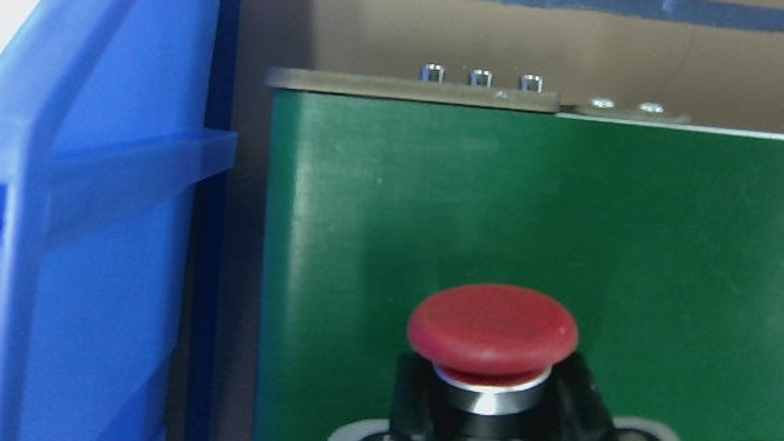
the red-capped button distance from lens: 0.13 meters.
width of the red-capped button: 0.04 meters.
